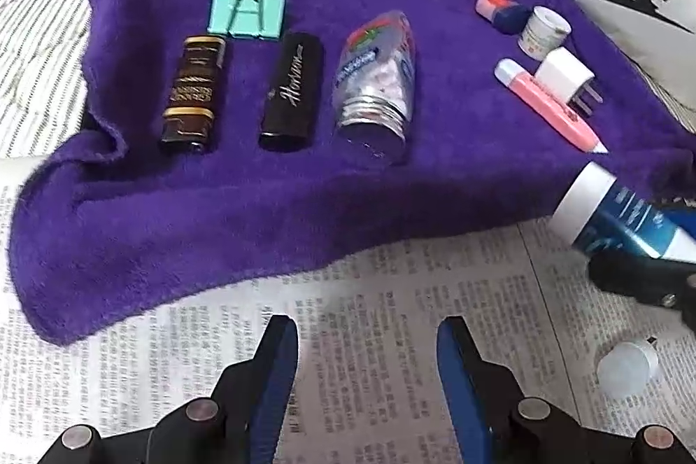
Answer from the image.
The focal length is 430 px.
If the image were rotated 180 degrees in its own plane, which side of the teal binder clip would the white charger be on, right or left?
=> Left
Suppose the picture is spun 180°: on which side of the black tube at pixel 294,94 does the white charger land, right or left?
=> Left
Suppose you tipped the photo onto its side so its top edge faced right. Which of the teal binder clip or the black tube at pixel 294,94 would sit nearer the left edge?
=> The black tube
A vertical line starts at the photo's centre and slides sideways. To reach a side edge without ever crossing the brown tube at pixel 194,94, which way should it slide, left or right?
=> Right
